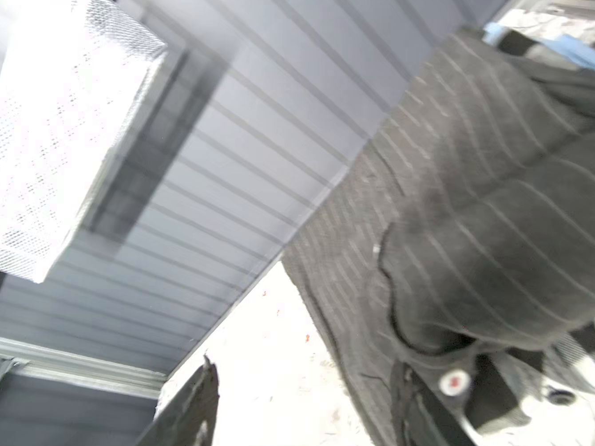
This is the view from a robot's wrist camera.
**Question:** farther from camera: the point at (272,88) or the point at (576,257)?
**Answer:** point at (272,88)

**Question:** Could you estimate how far the point at (148,215) is from the camera in inches? Round it. Leave out the unit.
**Answer:** 23

**Question:** How far off is the point at (212,56) from whoever took this picture in inches? Round it. Leave out the unit.
**Answer:** 17

